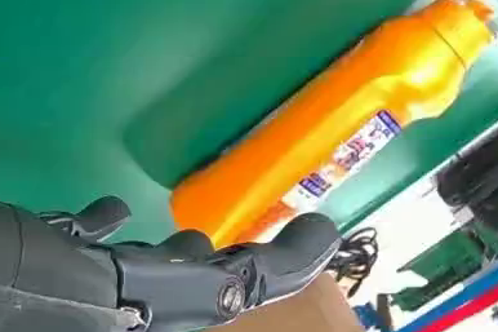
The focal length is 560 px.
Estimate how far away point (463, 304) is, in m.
2.13
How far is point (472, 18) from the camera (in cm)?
37.8
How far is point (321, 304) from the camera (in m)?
0.80
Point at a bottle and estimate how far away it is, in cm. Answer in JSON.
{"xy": [390, 85], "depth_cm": 37.9}
